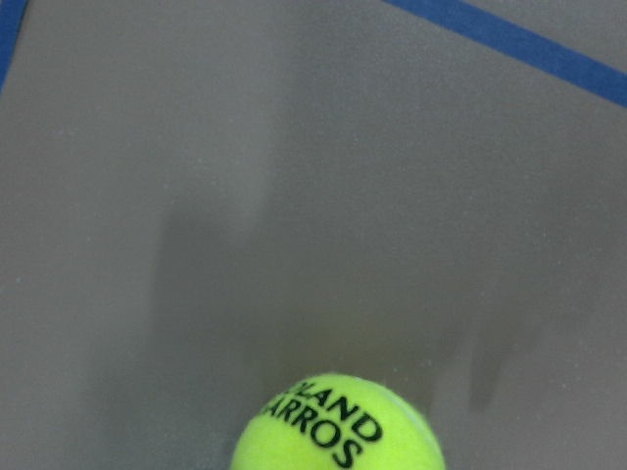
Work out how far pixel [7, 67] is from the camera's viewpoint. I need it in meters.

About 0.162m.

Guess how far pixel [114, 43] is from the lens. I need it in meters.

Its depth is about 0.160m.

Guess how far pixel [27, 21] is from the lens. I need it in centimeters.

Roughly 16.0cm from the viewpoint.

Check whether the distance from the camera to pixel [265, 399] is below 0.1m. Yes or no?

No

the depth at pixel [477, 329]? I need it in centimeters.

Roughly 17.1cm from the viewpoint.

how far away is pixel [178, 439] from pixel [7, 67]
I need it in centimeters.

Around 15.4cm, point to point.

